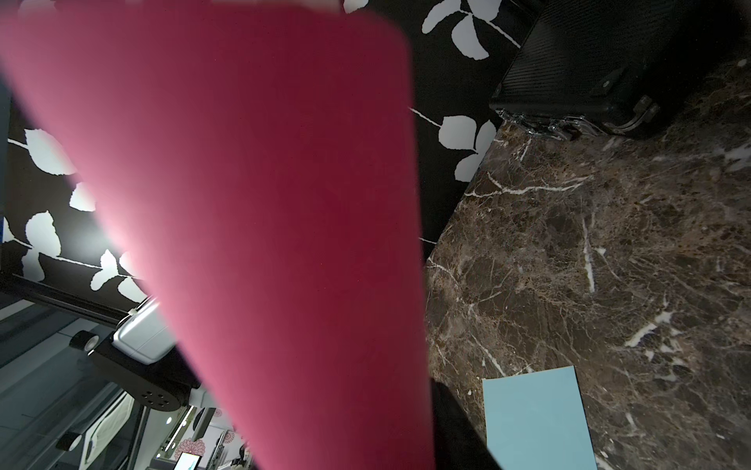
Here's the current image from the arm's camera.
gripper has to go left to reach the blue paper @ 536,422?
No.
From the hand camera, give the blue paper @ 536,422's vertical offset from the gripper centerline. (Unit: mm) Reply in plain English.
Roughly 181 mm down.
